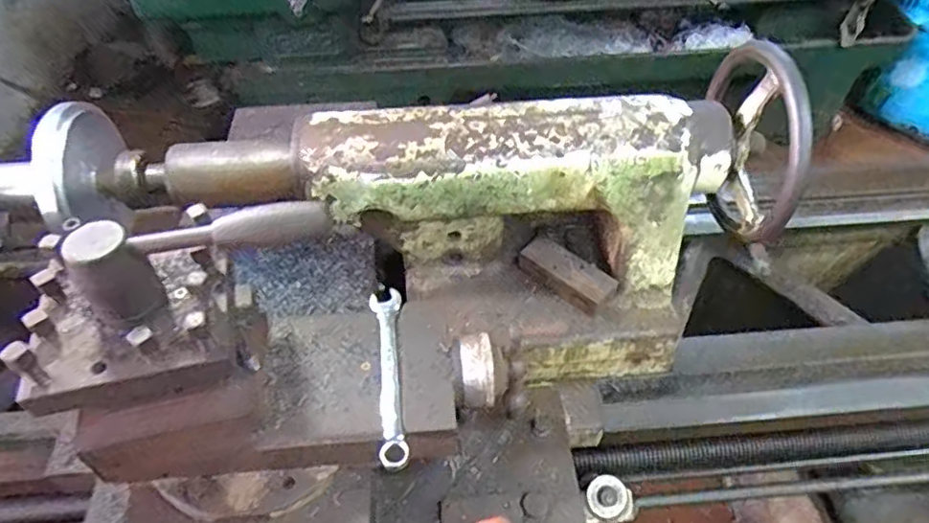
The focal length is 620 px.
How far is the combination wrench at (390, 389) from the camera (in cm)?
56.2
